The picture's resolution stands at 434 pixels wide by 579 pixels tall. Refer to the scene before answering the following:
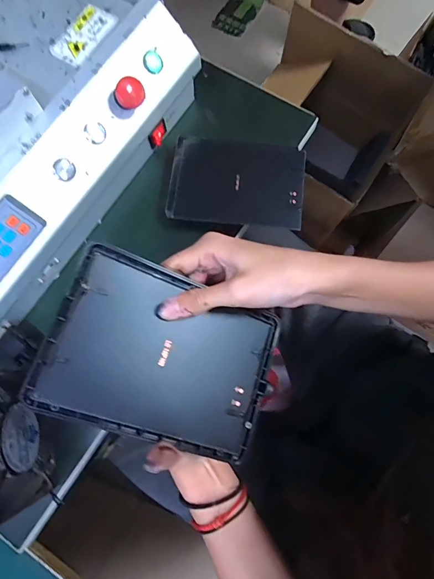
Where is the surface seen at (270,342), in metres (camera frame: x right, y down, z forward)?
(0.044, 0.044, 0.291)

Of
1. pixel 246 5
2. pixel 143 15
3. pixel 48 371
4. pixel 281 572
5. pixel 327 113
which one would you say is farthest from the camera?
pixel 246 5

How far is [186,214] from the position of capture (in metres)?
0.41

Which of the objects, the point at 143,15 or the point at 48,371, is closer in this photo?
the point at 48,371

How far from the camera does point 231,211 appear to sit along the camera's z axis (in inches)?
16.16

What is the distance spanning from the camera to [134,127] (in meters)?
0.37

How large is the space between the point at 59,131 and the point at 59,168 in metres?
0.03

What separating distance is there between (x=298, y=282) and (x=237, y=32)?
159.1 centimetres

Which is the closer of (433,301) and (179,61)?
(433,301)

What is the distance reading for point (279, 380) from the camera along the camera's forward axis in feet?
1.98

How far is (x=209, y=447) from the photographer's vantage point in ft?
0.85

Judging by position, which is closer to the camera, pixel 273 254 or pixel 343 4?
pixel 273 254

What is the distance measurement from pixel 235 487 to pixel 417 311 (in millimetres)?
225

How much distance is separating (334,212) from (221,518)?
55.1 cm

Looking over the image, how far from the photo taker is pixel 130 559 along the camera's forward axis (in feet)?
3.23

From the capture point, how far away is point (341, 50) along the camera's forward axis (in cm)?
73.8

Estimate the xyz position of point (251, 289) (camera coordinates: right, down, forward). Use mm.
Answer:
(25, 0, 253)

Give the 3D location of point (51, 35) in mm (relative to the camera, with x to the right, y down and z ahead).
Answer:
(-168, -257, 357)

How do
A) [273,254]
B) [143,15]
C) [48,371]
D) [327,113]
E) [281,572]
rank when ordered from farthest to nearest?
[327,113] > [143,15] > [281,572] > [273,254] > [48,371]

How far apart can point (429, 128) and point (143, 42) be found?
431 mm

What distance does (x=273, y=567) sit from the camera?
0.31m

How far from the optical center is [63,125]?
33.8 cm

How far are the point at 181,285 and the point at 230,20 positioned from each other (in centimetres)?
159.7
